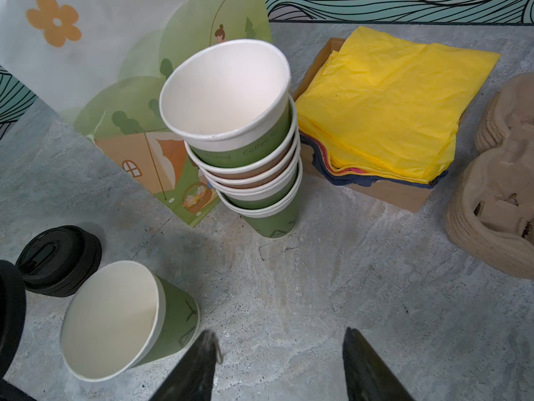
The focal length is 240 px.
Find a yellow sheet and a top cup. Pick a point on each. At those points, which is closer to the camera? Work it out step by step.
Yellow sheet: pixel (383, 103), depth ≈ 33.7 cm
Top cup: pixel (224, 107), depth ≈ 19.7 cm
Depths: 19.7 < 33.7
Closer: top cup
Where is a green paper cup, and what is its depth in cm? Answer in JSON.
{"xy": [272, 221], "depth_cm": 25.2}
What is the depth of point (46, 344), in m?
0.313
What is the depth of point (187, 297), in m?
0.273
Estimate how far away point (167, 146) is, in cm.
25.1
